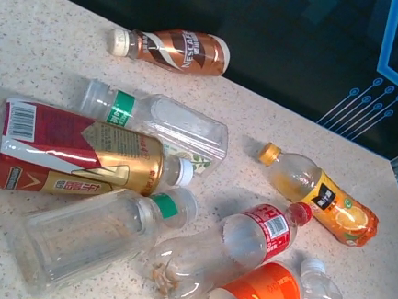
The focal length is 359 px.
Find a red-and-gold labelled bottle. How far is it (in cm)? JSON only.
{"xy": [79, 158], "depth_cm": 29.2}
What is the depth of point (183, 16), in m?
0.511
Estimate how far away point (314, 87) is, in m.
0.646
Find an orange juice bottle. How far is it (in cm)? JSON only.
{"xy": [327, 199], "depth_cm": 50.0}
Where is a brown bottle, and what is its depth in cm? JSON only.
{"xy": [176, 51], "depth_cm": 47.1}
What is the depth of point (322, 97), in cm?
66.9
